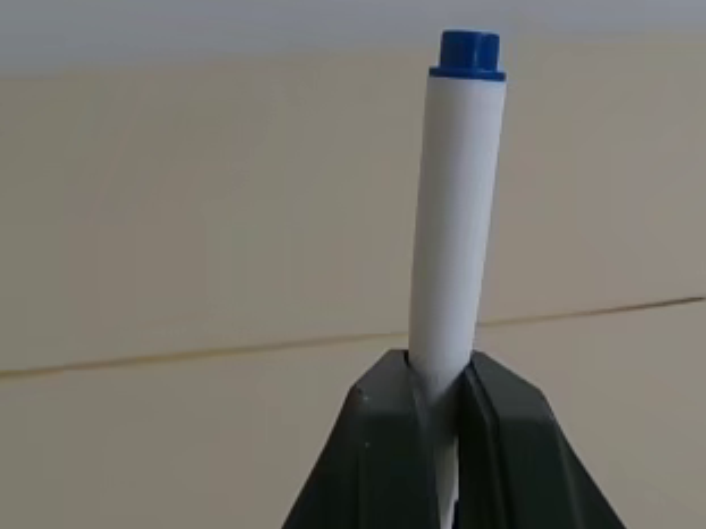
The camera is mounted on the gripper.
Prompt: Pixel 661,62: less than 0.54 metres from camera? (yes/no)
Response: No.

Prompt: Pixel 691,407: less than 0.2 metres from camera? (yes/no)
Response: No.

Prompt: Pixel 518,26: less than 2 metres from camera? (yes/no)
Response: Yes.

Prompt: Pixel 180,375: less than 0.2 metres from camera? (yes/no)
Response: No.

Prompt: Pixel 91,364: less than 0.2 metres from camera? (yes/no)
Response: No.

